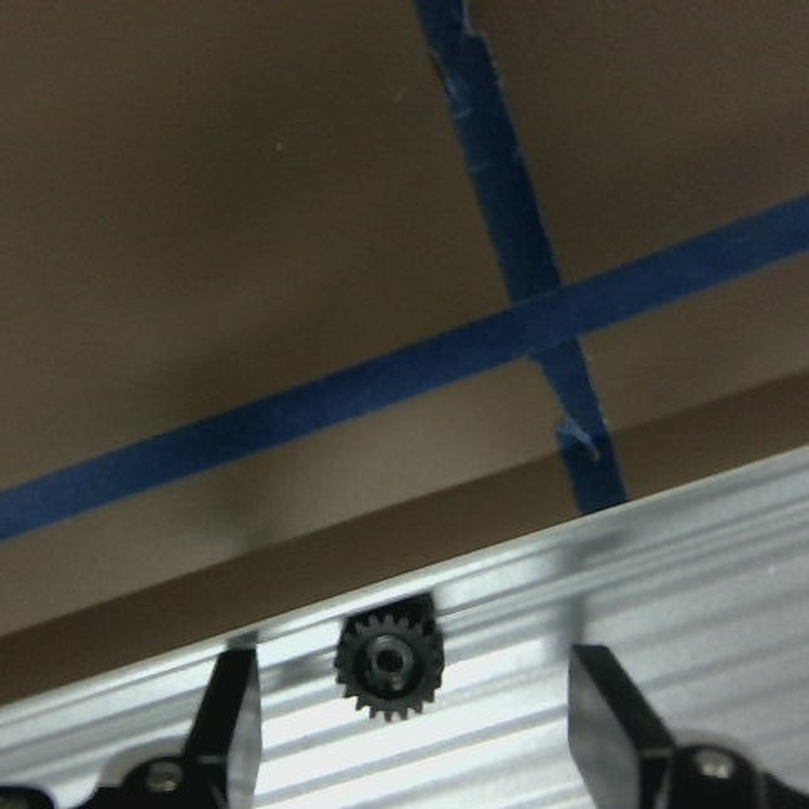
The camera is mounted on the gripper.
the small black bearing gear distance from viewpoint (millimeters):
154
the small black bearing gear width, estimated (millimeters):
21
